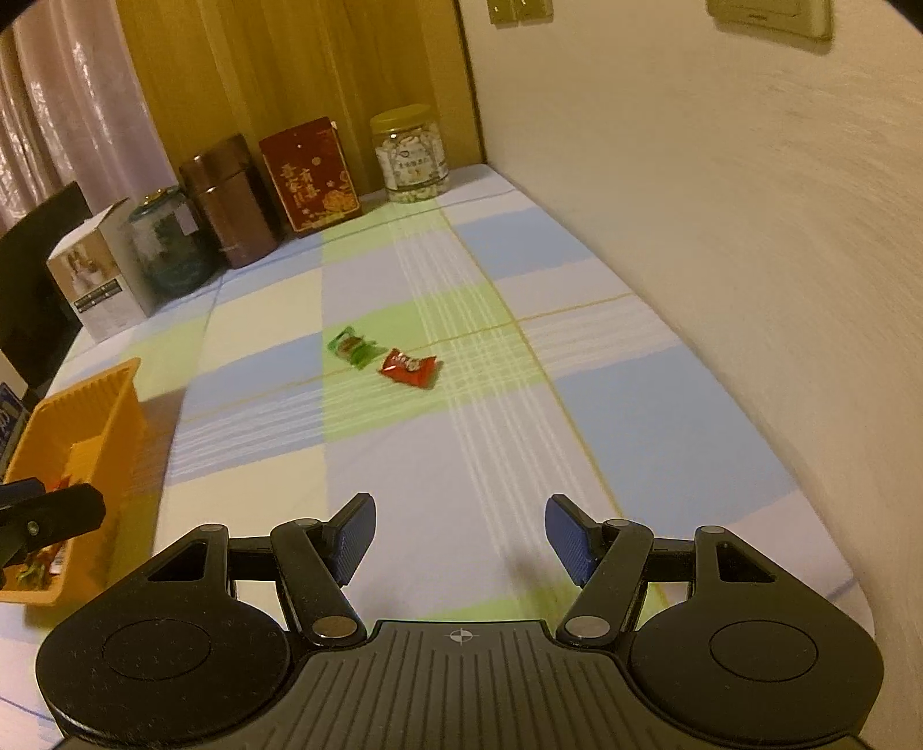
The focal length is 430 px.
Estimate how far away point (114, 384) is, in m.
0.35
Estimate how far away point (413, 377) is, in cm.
33.1
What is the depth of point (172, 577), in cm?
6.5
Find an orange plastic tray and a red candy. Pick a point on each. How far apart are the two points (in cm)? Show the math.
Orange plastic tray: pixel (101, 457), depth ≈ 27.0 cm
Red candy: pixel (402, 368), depth ≈ 33.3 cm
Offset across the image ≈ 27.3 cm
Depth offset = 33.3 - 27.0 = 6.3 cm
Straight-line distance = √(offset across the image² + depth offset²) = √(27.3² + 6.3²) = 28.0 cm
